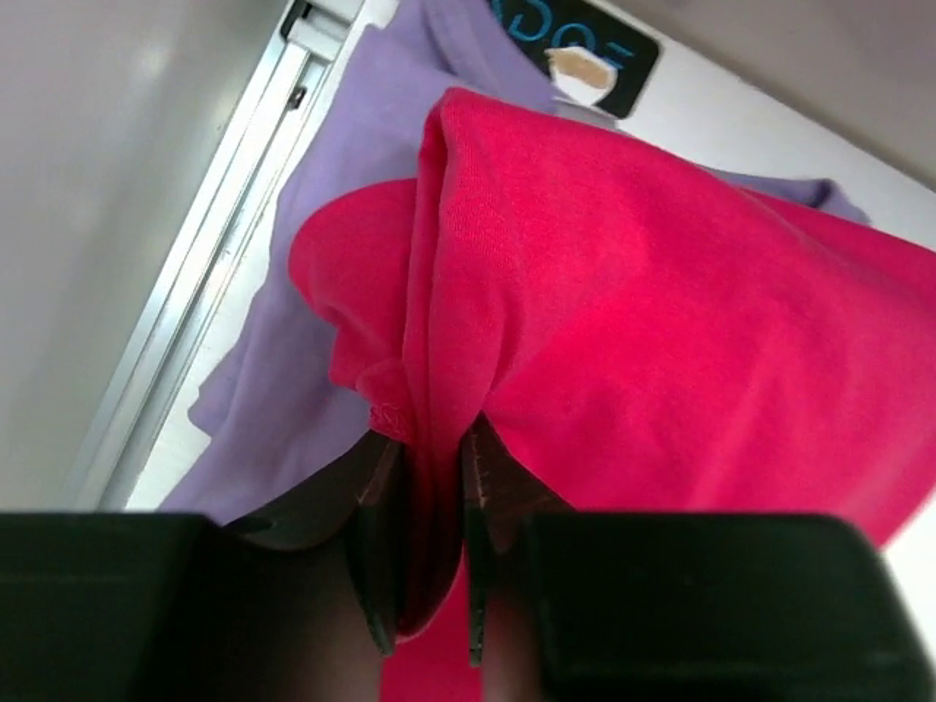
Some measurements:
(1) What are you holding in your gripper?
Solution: A bright pinkish-red cloth
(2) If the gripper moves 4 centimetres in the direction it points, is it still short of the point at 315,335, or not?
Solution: Yes.
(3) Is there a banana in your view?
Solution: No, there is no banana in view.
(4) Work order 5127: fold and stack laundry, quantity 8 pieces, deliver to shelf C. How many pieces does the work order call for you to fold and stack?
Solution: 8 pieces
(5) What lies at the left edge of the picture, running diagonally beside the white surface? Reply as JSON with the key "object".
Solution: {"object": "silver metal rail"}
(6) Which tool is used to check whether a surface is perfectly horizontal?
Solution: A spirit level
